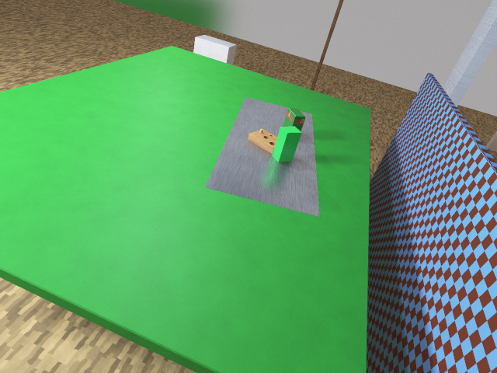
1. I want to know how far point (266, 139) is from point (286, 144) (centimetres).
11
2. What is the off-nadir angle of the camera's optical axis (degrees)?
55
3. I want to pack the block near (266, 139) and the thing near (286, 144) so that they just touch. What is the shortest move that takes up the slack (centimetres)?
1
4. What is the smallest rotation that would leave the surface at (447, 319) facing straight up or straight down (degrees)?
90
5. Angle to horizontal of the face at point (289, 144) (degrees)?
90
